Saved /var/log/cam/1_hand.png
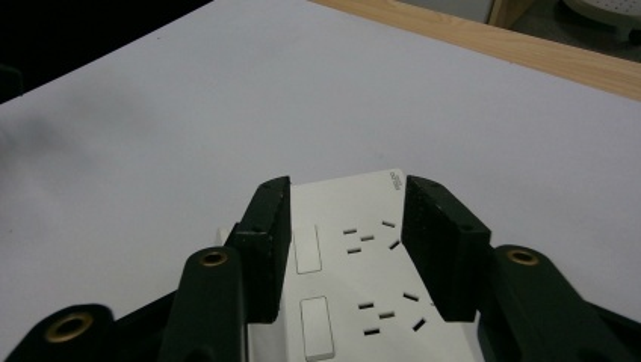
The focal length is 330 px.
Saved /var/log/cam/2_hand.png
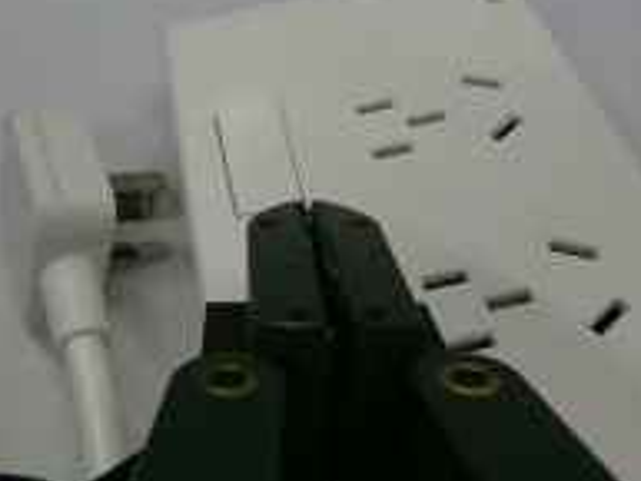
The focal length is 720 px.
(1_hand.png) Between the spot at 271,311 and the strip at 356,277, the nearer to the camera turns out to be the spot at 271,311.
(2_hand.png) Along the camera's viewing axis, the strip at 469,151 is 0.14 m out.
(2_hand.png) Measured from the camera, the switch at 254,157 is 0.15 m away.
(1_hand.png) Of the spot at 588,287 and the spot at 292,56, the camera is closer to the spot at 588,287.
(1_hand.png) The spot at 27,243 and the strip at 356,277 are 0.24 m apart.
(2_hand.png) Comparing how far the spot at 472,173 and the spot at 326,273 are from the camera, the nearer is the spot at 326,273.
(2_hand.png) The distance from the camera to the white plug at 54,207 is 0.13 m.
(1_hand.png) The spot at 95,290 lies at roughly 0.21 m from the camera.
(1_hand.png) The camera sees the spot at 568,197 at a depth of 0.22 m.
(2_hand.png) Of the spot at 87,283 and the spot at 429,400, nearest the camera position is the spot at 429,400.
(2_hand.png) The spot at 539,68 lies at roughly 0.16 m from the camera.
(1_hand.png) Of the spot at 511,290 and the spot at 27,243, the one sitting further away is the spot at 27,243.
